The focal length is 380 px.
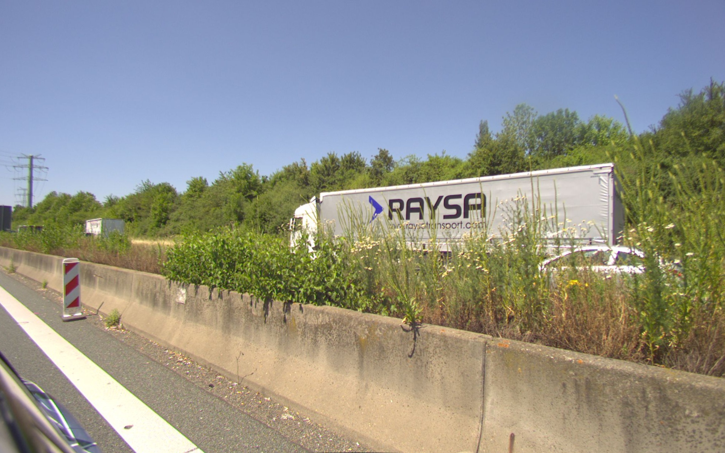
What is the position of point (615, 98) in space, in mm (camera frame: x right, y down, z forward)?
(1646, -783, 2396)

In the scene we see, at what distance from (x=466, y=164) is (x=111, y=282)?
93.1 ft

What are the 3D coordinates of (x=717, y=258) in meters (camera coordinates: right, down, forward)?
(2.11, 0.19, 2.20)

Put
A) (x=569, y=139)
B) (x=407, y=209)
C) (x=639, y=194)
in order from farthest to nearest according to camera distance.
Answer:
(x=569, y=139), (x=407, y=209), (x=639, y=194)

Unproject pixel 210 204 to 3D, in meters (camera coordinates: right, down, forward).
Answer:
(-21.17, -2.89, 54.31)

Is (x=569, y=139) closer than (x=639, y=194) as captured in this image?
No

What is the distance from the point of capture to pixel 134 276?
607cm

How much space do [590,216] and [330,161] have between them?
1556 inches

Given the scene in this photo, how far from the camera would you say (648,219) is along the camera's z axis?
2.50 metres

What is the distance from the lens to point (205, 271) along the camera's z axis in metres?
4.82

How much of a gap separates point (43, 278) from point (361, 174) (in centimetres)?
2970

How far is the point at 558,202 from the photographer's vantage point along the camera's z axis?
9.16ft

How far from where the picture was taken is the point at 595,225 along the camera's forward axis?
2.70 m

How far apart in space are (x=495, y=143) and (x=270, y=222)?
2394 centimetres

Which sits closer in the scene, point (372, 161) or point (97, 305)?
point (97, 305)

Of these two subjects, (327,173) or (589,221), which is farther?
(327,173)

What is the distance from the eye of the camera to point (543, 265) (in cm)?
254

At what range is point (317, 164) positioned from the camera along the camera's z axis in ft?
151

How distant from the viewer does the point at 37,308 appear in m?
7.55

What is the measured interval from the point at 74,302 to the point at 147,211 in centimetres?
7623

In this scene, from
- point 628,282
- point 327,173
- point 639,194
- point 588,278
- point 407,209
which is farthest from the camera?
point 327,173

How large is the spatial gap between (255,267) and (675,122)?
28.5m

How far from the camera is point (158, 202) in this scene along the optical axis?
62588 mm
